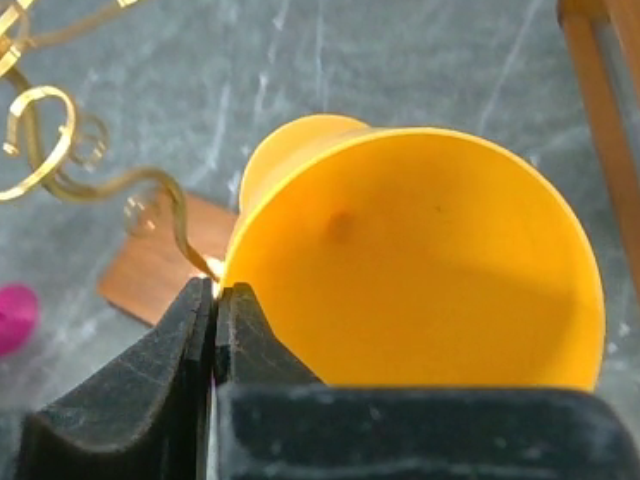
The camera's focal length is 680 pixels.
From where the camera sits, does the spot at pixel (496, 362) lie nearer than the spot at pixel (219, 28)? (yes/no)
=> Yes.
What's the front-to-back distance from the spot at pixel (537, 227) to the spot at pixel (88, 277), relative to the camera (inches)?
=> Around 18.1 inches.
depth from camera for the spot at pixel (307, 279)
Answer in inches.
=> Around 8.0 inches.
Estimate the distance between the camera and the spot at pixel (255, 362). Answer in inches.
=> Around 3.8 inches.
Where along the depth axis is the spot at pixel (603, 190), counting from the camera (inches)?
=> Around 21.1 inches.
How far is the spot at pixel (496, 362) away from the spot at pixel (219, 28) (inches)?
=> Around 24.5 inches.
